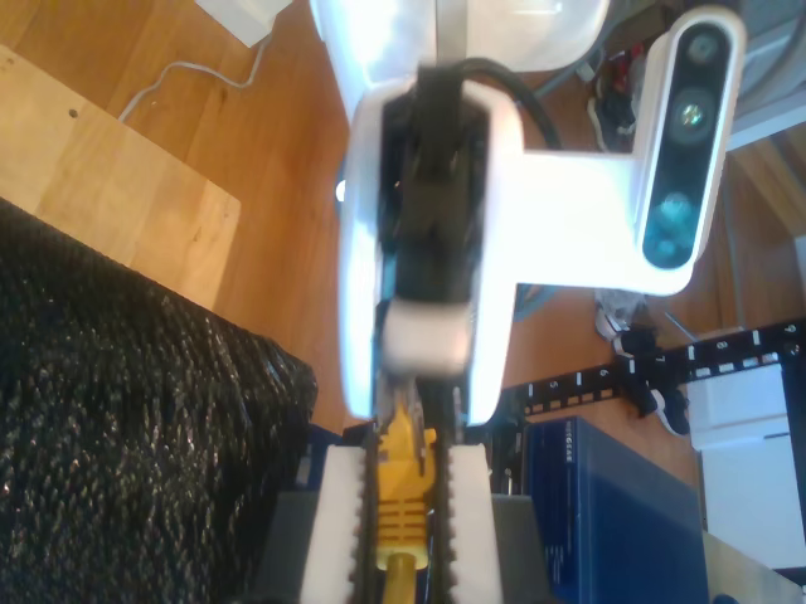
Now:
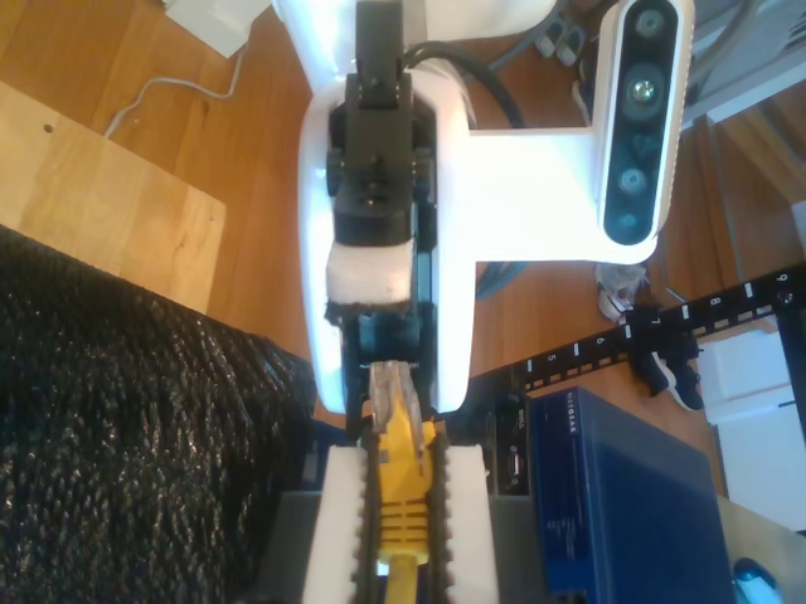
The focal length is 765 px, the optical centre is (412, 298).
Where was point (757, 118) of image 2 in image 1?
[767, 150]
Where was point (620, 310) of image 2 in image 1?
[616, 329]
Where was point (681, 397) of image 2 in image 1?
[669, 421]
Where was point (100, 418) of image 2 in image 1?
[102, 410]
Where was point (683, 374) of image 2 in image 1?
[672, 398]
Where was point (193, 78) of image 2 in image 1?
[213, 65]
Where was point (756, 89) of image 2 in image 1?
[770, 122]
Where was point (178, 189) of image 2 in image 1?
[196, 184]
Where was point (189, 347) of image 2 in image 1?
[196, 345]
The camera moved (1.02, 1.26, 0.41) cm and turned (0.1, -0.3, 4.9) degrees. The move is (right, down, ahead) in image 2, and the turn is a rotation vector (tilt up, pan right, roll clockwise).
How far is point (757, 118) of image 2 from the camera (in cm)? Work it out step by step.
In image 1: (767, 150)
Lens distortion: small
With the camera's turn undone = (767, 150) rotated by (-0.1, 0.3, -4.9) degrees = (758, 121)
Disparity in y = 121 − 118 = 3 px, too small to triangulate
Estimated depth ≈ 388.6 cm
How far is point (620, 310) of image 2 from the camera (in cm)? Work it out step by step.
In image 1: (616, 329)
Lens distortion: small
With the camera's turn undone = (616, 329) rotated by (-0.1, 0.3, -4.9) degrees = (622, 313)
Disparity in y = 313 − 310 = 3 px, too small to triangulate
Estimated depth ≈ 327.8 cm
